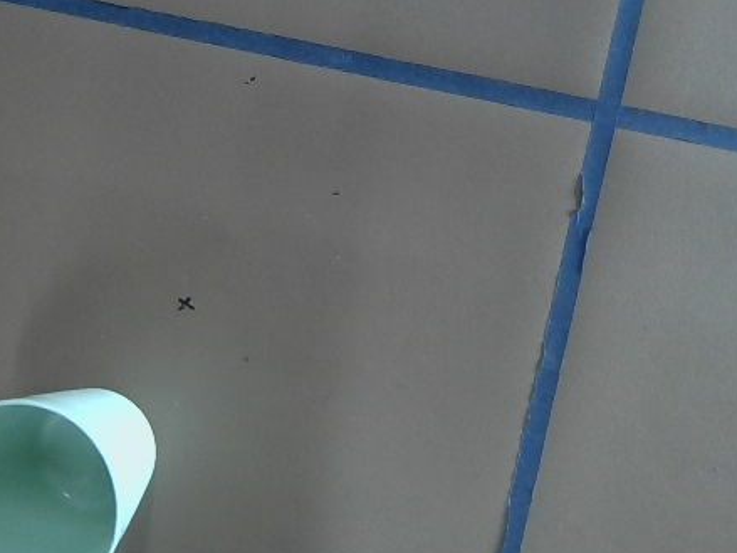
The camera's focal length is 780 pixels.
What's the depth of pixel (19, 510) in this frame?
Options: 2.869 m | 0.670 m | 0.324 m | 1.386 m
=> 0.324 m
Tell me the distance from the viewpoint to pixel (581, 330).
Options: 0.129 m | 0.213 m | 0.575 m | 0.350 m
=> 0.350 m
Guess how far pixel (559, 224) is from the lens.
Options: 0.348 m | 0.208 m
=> 0.348 m
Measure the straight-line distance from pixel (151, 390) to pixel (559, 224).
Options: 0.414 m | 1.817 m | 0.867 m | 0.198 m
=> 0.198 m
